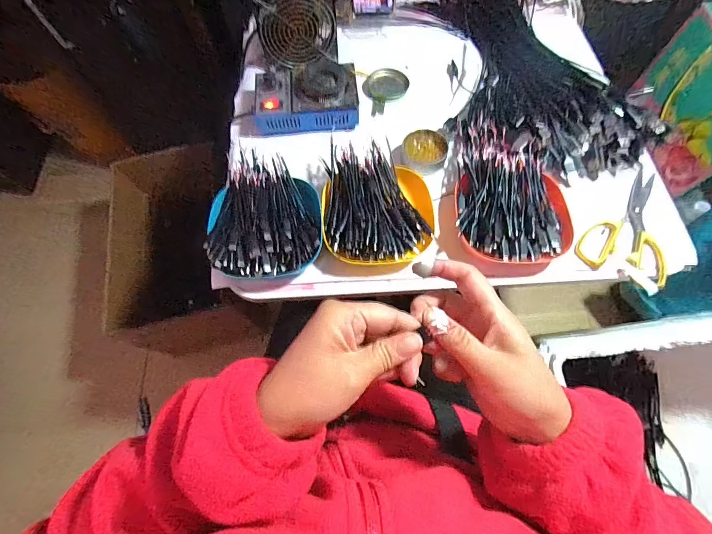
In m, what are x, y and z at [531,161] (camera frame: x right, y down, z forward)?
(0.229, -0.137, 0.440)

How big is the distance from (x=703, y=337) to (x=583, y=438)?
34.4 centimetres

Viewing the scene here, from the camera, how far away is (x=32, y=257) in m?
1.16

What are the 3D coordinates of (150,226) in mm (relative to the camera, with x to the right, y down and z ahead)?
(-577, -113, 951)

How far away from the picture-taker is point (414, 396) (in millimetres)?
381

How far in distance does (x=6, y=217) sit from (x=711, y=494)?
1.82 m

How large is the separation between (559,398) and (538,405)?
0.02 m

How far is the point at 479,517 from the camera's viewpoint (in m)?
0.23

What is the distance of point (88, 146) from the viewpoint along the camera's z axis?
3.617 feet

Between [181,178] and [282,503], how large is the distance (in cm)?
100.4

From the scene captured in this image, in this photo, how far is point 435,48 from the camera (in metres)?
0.59

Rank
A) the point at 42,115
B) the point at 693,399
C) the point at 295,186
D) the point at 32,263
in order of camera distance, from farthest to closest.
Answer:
the point at 32,263
the point at 42,115
the point at 693,399
the point at 295,186

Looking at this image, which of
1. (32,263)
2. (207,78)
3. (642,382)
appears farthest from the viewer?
(32,263)

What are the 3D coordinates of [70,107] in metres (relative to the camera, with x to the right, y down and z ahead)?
(-0.848, -0.474, 1.003)

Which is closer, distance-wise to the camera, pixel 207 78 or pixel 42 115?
pixel 207 78

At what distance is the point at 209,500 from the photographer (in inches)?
7.49

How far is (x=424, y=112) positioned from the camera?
53.3 cm

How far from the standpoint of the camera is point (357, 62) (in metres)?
0.58

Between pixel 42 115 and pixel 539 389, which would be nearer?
pixel 539 389

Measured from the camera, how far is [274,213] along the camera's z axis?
41.7 cm

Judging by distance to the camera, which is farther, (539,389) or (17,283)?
(17,283)

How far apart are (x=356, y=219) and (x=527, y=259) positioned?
0.682 ft

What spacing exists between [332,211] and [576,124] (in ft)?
1.14
